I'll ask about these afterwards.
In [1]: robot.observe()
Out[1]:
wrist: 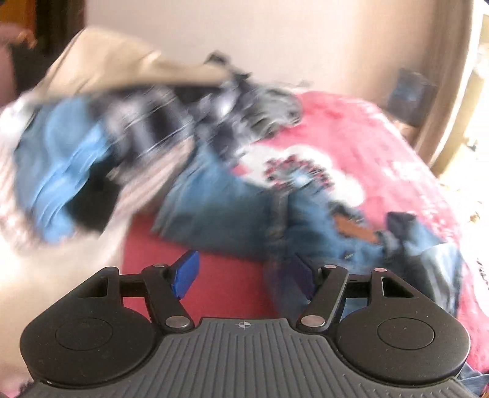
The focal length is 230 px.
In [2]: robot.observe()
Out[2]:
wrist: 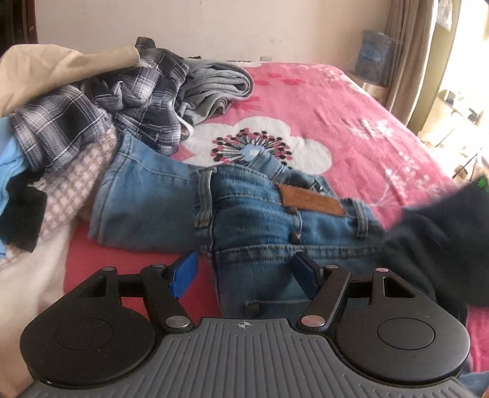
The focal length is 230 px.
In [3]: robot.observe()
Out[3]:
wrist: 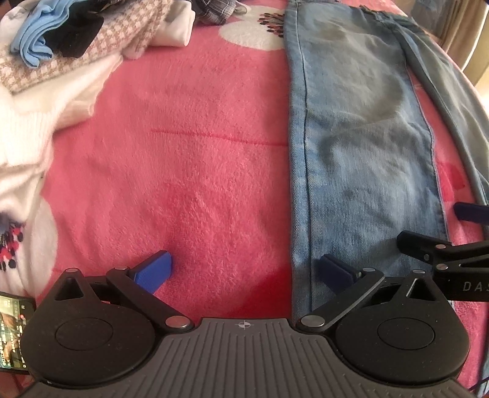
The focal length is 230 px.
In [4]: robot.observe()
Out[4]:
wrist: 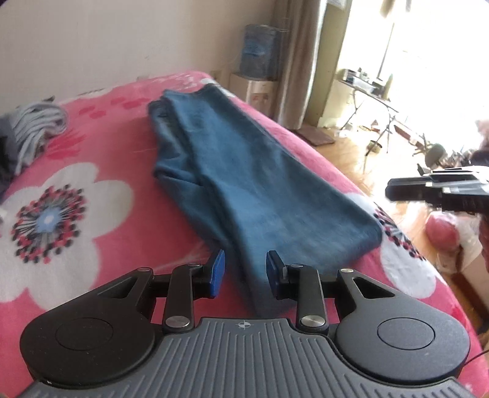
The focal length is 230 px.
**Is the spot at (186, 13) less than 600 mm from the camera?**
No

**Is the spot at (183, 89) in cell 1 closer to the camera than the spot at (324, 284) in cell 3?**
No

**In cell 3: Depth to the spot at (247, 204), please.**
155 mm

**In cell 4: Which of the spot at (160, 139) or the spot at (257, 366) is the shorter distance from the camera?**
The spot at (257, 366)

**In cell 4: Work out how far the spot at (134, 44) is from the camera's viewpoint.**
1015 mm

